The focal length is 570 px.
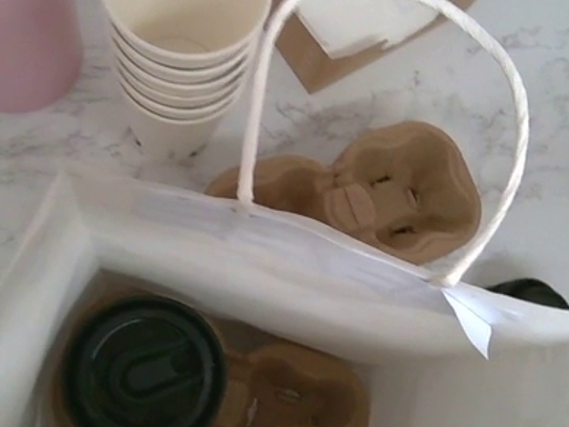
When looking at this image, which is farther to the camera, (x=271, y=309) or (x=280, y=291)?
(x=271, y=309)

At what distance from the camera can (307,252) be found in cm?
22.0

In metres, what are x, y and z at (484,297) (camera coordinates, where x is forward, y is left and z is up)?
(0.206, -0.073, -0.031)

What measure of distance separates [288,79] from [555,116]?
275 millimetres

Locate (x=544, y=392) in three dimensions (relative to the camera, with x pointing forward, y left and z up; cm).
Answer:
(23.2, -10.8, -7.4)

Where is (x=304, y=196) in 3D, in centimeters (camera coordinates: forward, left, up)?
(42.7, -1.5, 1.2)

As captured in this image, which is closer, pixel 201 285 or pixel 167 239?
pixel 167 239

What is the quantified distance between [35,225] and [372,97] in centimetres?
40.5

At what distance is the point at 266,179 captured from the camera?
403mm

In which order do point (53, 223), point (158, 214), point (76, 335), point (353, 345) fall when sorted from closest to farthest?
1. point (53, 223)
2. point (158, 214)
3. point (76, 335)
4. point (353, 345)

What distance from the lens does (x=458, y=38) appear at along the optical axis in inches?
22.67

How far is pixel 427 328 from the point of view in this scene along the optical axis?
26.8cm

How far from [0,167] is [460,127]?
401 millimetres

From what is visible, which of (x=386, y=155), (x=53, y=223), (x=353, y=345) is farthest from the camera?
(x=386, y=155)

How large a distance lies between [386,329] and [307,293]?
0.05m

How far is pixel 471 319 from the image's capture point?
213 millimetres

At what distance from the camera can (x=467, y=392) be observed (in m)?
0.29

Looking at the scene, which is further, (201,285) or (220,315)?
(220,315)

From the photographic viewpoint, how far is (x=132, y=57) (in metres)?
0.30

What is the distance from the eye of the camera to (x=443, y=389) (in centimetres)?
30.7

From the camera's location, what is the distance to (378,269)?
213 mm

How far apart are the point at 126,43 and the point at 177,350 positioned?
16.3cm

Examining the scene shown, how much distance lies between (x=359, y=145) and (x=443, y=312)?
0.21 metres
